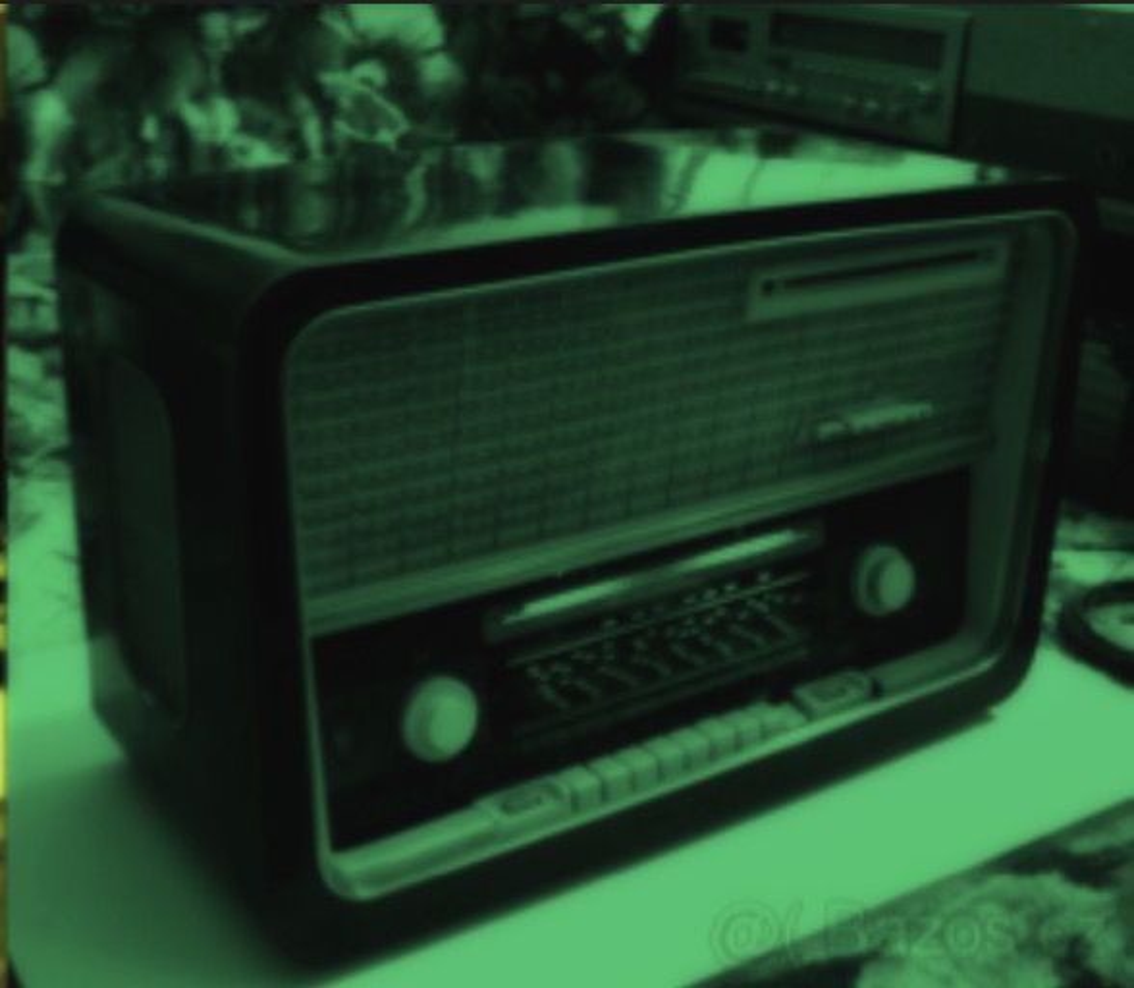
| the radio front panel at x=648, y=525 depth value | 128.8 cm |
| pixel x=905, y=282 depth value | 133.6 cm |
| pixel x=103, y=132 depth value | 161.4 cm |
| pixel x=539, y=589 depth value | 125.9 cm |
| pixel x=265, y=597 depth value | 111.6 cm |
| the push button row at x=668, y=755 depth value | 130.1 cm |
